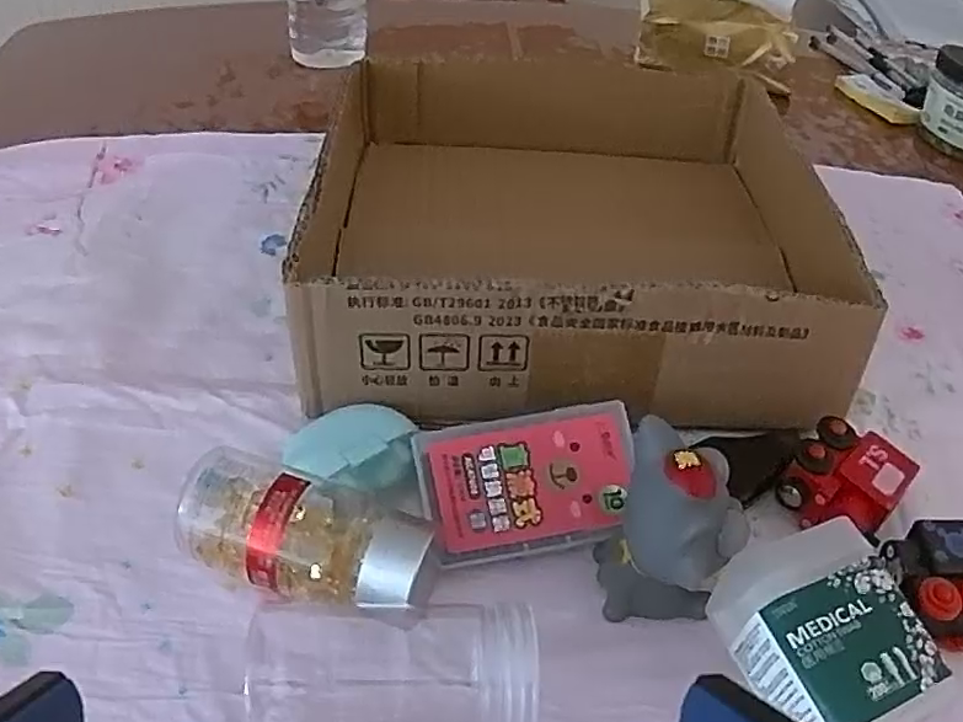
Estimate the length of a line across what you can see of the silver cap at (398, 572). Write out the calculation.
Physical span ≈ 3.2 cm
Edges: (391, 608), (409, 517)
Span in pixels = sqrt((409 - 391)^2 + (608 - 517)^2) = 93 px
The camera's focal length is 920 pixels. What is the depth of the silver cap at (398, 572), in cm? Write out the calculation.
Depth = focal length * physical span / span in pixels = 920 * 3.2 / 93 = 31.7 cm
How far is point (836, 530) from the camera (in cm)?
30.2
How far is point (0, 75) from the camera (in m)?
0.702
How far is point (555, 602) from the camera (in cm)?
33.8
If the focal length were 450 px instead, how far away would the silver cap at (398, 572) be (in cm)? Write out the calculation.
Depth = focal length * physical span / span in pixels = 450 * 3.2 / 93 = 15.5 cm
